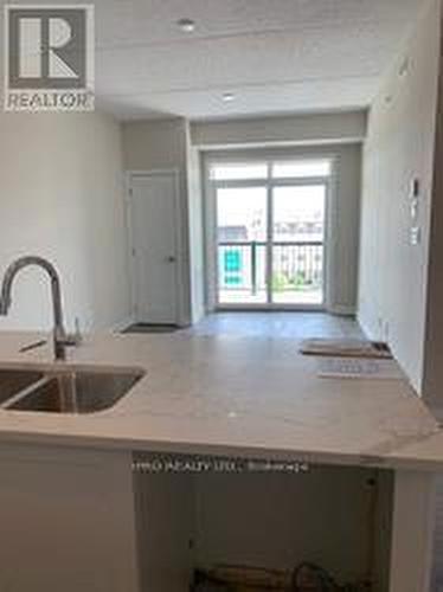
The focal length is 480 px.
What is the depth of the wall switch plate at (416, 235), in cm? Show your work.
Endpoints: (415, 226), (414, 245)
Real size ≈ 13.8 cm
Apparent size = √((415 − 414)² + (245 − 226)²) = 19 px
Depth = focal length × real size ÷ apparent size = 480 × 13.8 ÷ 19 = 348.6 cm
